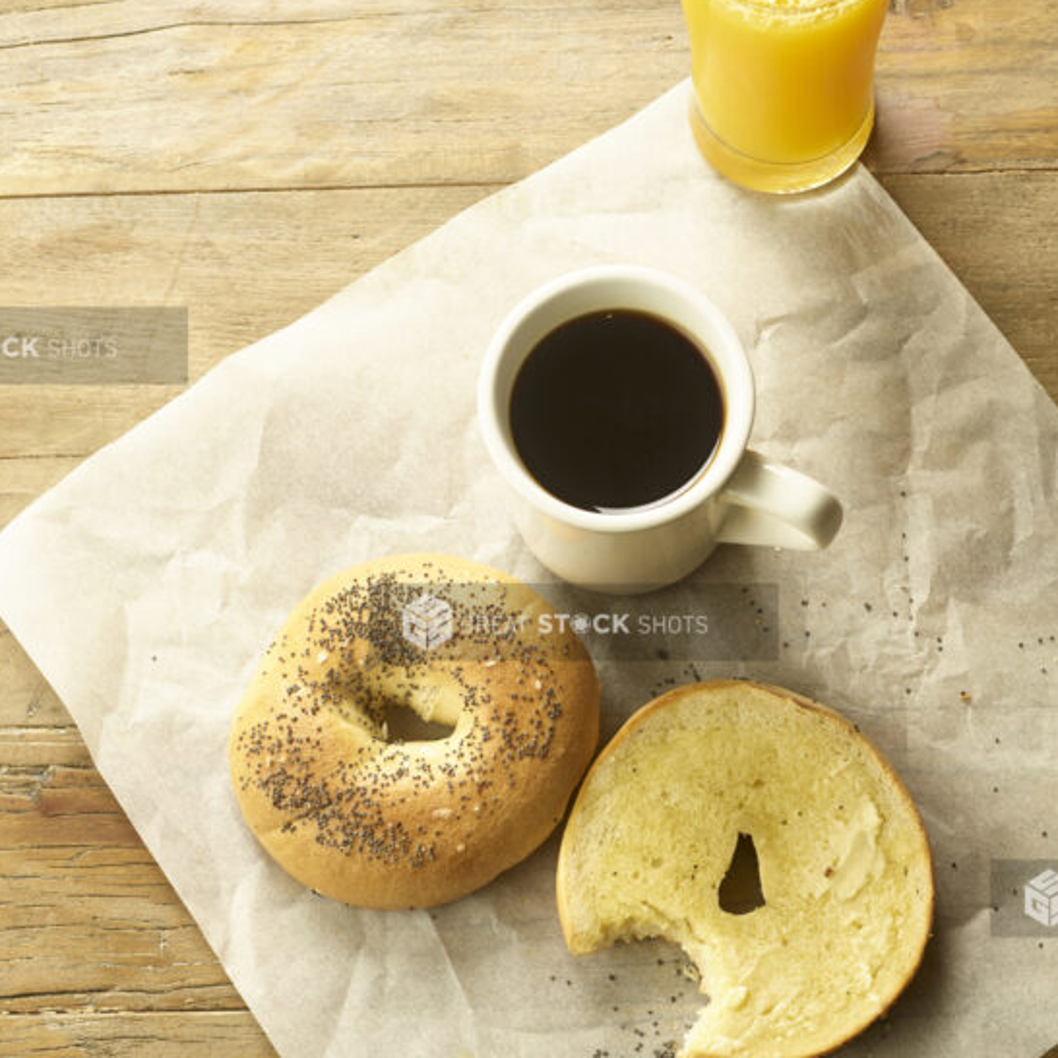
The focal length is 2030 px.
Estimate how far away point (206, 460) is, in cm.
61.2
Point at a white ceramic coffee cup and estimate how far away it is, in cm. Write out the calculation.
Location: (694, 506)
Opposite edges: (512, 311), (807, 549)
Size in pixels = √((807 − 512)² + (549 − 311)²) = 379 px
Real size ≈ 10.3 cm
Distance from the camera = focal length × real size / size in pixels = 2030 × 10.3 / 379 = 55.2 cm
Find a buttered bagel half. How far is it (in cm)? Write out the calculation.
Location: (799, 855)
Opposite edges: (626, 725), (882, 1010)
Size in pixels = √((882 − 626)² + (1010 − 725)²) = 383 px
Real size ≈ 11.0 cm
Distance from the camera = focal length × real size / size in pixels = 2030 × 11.0 / 383 = 58.3 cm
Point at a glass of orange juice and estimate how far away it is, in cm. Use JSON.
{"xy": [785, 4], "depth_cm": 55.4}
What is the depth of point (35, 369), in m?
0.62
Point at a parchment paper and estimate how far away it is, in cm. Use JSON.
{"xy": [871, 632], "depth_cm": 60.2}
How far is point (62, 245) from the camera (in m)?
0.63
